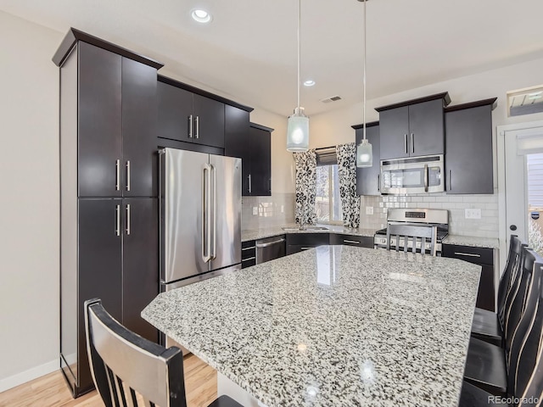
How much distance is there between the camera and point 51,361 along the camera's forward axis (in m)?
2.16

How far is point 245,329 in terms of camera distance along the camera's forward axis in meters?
0.90

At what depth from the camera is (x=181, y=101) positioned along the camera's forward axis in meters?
2.61

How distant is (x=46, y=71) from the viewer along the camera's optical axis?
216 centimetres

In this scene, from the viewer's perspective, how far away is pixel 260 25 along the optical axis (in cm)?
220

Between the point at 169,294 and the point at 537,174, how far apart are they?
370cm

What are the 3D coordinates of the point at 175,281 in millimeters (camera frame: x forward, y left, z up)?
(2305, 834, -673)

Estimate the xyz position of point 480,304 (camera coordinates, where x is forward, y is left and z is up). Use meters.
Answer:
(2.72, -2.14, -1.04)

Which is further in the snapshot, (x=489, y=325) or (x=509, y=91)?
(x=509, y=91)

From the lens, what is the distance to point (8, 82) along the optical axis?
2.00 meters

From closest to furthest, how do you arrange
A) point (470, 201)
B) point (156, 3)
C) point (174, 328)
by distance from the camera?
point (174, 328) < point (156, 3) < point (470, 201)

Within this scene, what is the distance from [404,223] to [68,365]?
148 inches

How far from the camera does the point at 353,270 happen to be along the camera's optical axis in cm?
159

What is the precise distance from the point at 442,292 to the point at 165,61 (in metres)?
3.10

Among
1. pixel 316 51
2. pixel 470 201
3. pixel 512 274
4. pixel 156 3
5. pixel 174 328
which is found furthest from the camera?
pixel 470 201

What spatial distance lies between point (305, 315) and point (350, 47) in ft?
8.20

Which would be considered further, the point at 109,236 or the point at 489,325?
the point at 109,236

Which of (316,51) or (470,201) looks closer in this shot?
(316,51)

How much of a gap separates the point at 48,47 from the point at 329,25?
7.58 ft

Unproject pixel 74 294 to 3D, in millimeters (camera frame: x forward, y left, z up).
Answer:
(1938, 1438, -665)

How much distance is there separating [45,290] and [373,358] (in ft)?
8.37

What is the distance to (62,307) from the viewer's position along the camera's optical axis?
216cm

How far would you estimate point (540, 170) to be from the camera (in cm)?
278
